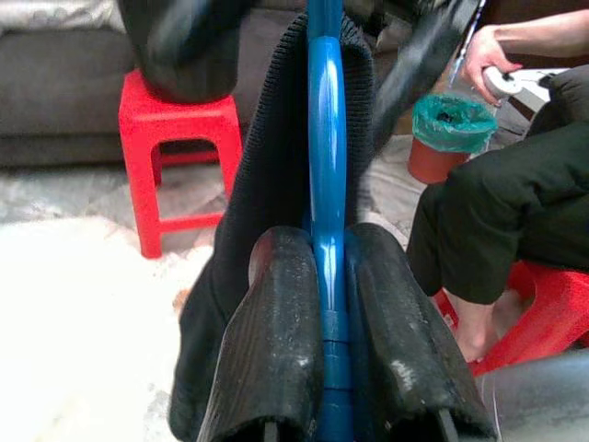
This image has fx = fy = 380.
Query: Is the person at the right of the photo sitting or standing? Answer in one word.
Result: Sitting
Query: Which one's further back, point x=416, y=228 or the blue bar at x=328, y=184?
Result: Point x=416, y=228.
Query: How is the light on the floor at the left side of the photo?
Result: It is very bright and overexposed, so the floor there looks washed out.
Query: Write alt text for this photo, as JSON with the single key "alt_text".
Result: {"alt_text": "A gripper's dark fingers around a blue bar with dark fabric behind it, in a room with red stools, a sofa and a seated person."}
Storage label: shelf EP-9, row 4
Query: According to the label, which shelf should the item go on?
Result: Shelf EP-9
